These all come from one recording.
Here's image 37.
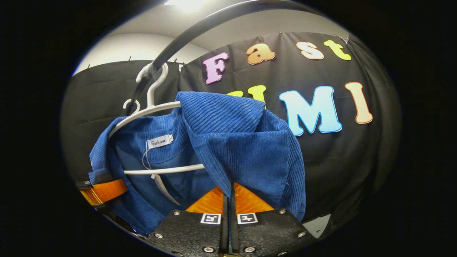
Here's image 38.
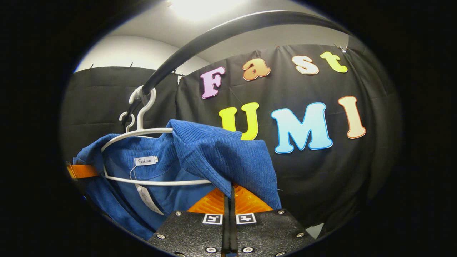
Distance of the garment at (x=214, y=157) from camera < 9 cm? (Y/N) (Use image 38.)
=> N
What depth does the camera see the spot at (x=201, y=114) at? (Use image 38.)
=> 99.8 cm
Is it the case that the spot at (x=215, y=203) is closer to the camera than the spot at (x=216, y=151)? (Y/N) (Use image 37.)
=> Y
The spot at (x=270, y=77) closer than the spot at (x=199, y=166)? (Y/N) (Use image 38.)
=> N
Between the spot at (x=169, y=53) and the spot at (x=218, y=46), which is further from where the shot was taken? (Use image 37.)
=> the spot at (x=218, y=46)
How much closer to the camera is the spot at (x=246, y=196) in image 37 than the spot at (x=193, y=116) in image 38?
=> 94.7 cm
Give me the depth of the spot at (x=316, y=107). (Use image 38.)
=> 53.3 cm
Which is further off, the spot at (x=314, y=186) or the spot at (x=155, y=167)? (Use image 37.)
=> the spot at (x=314, y=186)
